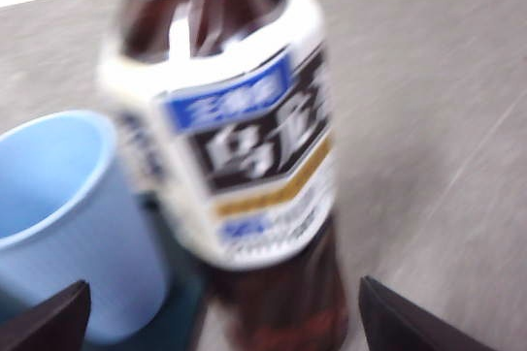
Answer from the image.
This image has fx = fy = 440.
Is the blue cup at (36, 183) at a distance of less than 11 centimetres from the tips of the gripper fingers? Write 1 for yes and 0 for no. 0
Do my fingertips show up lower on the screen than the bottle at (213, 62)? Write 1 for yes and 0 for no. 1
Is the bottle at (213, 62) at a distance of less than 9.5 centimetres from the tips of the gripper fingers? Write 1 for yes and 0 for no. 1
